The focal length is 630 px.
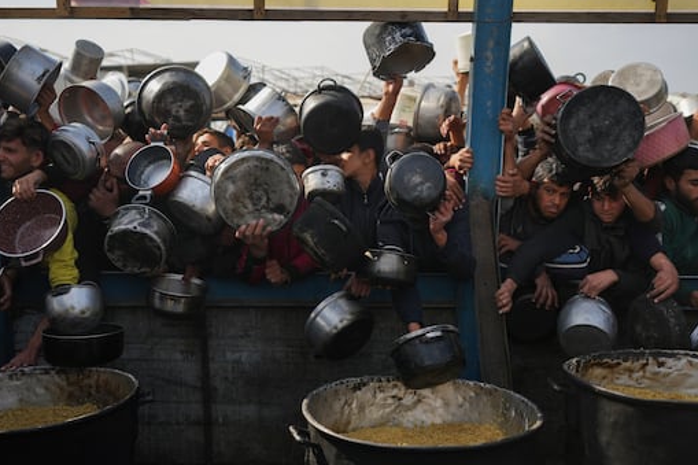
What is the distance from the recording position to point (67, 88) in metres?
4.98

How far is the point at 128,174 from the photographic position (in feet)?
12.5

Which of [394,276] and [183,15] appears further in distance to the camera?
[183,15]

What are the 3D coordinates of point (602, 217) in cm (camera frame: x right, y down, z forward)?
(144, -9, 358)

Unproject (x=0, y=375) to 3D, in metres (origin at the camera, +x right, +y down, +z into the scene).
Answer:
(-1.85, 0.76, 3.32)

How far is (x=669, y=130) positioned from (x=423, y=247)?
5.10 ft

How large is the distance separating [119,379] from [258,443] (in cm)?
100

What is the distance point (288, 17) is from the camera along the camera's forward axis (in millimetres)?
3796

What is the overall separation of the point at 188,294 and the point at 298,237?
2.69ft

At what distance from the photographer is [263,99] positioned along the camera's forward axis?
506 centimetres

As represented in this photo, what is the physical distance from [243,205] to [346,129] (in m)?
0.81

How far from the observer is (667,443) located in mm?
2539

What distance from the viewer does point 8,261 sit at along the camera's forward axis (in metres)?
3.70

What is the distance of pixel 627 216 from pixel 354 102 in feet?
5.61

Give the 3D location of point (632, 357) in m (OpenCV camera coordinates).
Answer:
(1.47, 0.65, 3.28)

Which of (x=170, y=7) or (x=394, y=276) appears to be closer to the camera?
(x=394, y=276)

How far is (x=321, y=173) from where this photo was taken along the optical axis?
12.2ft

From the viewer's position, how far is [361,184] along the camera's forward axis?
3857 mm

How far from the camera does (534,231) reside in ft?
12.2

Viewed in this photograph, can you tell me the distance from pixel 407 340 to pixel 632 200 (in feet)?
5.13
